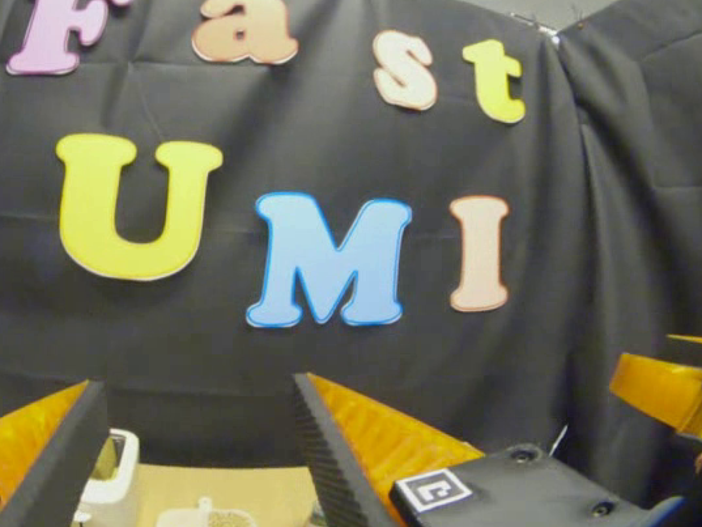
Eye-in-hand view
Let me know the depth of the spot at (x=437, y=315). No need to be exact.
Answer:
about 99cm
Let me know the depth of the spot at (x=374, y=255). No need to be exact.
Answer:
about 95cm
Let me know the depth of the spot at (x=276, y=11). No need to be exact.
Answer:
about 84cm
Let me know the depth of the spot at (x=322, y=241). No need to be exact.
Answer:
about 91cm
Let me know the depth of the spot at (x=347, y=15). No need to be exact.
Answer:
about 91cm
